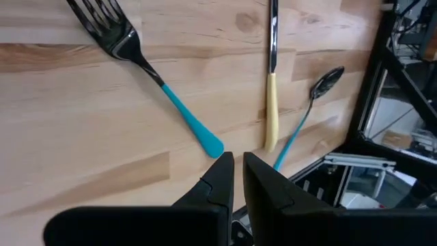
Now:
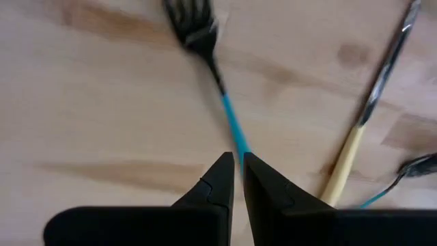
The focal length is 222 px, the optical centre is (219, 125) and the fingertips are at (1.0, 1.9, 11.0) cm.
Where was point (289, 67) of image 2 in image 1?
[204, 45]
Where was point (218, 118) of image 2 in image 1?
[165, 106]
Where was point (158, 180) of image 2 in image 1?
[135, 178]
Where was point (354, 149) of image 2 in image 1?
[274, 92]
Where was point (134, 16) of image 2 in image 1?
[59, 45]
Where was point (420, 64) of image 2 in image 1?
[294, 11]
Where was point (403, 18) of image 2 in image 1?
out of view
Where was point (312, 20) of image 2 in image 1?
[207, 3]
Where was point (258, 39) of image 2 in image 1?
[172, 31]
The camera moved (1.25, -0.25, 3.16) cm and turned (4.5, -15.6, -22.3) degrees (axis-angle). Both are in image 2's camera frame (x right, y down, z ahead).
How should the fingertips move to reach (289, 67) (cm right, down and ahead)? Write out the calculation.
In image 1: (204, 45)
Lens distortion: small
Without the rotation = (204, 45) rotated by (-4.5, 15.6, 22.3) degrees = (292, 73)
Disparity in y = 73 - 67 = 6 px, too small to triangulate
Estimated depth ≈ 16.4 cm
Right of the camera = (x - centre x) · depth / focal length = (289 - 219) · 16.4 / 222 = 5.2 cm
Down from the camera = (y - centre y) · depth / focal length = (67 - 125) · 16.4 / 222 = -4.3 cm
From the fingertips = (right, down, depth) - fingertips = (5.2, -4.3, 16.4) - (1.0, 1.9, 11.0) = (4.2, -6.2, 5.4) cm
Would the fingertips close on that exact spot? no
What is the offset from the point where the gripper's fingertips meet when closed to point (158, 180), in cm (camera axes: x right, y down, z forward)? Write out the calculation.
In image 1: (135, 178)
Lens distortion: small
Without the rotation = (135, 178) rotated by (-4.5, 15.6, 22.3) degrees = (181, 169)
Disparity in x = 181 - 158 = 23 px
Pixels from centre = 181 - 219 = -38 px
Depth = (focal length · move right - pixels from centre · move ahead) / disparity = (222 · 1.25 - (-38) · 3.16) / 23 = (277.5 - (-120.08)) / 23 = 397.58 / 23 = 17.3 cm
Right of the camera = (x - centre x) · depth / focal length = (158 - 219) · 17.3 / 222 = -4.8 cm
Down from the camera = (y - centre y) · depth / focal length = (180 - 125) · 17.3 / 222 = 4.3 cm
From the fingertips = (right, down, depth) - fingertips = (-4.8, 4.3, 17.3) - (1.0, 1.9, 11.0) = (-5.8, 2.4, 6.3) cm
Would the fingertips close on that exact spot? no
